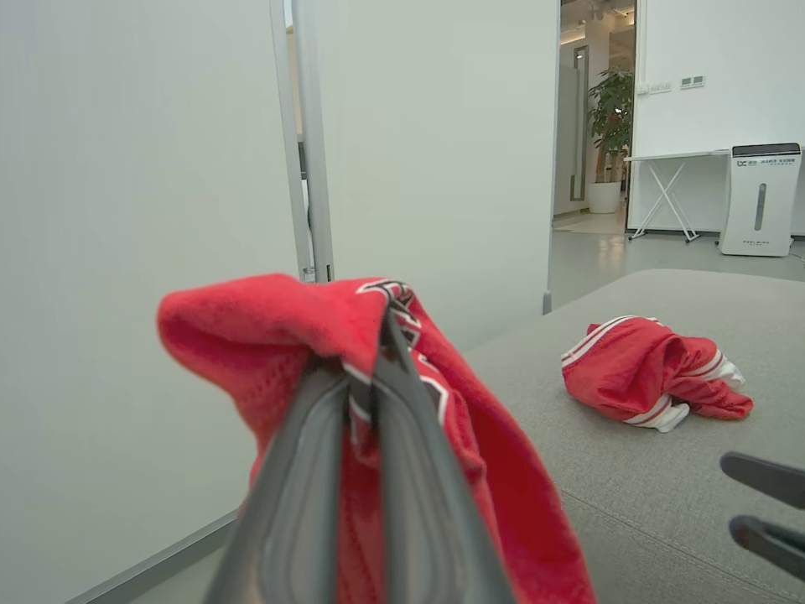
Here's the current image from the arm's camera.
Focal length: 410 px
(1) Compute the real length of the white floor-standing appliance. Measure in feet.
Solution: 2.1 feet
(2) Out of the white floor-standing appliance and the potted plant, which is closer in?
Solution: the white floor-standing appliance
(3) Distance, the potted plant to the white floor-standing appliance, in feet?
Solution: 7.1 feet
